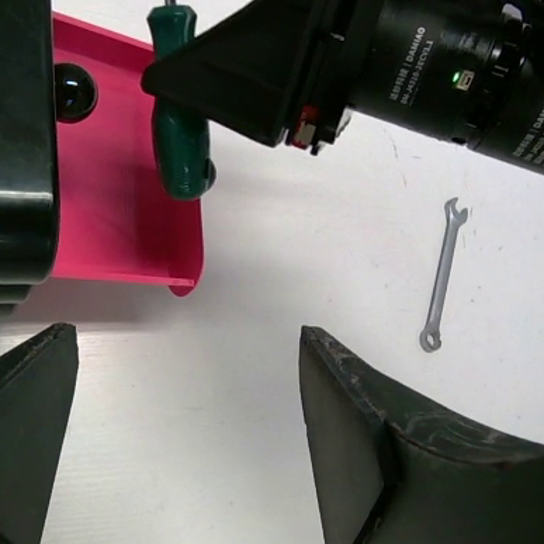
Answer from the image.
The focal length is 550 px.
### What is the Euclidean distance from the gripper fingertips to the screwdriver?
15.9 cm

